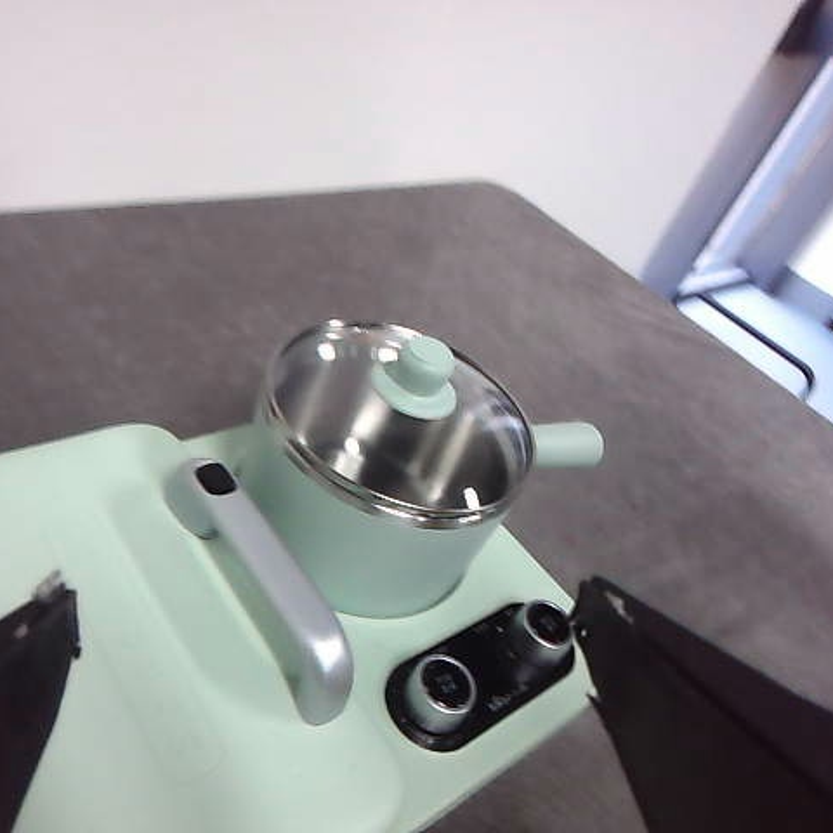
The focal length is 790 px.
Q: Is the knob @ 441,693 on the gripper's right or left side? Answer in JSON.
A: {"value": "right"}
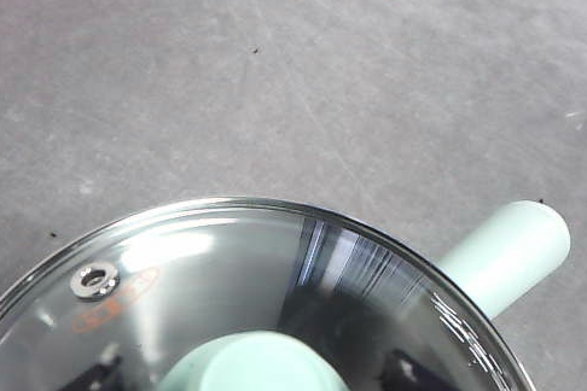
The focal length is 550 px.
Q: Is the lid @ 169,279 on the gripper's right or left side? Answer in JSON.
A: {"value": "left"}
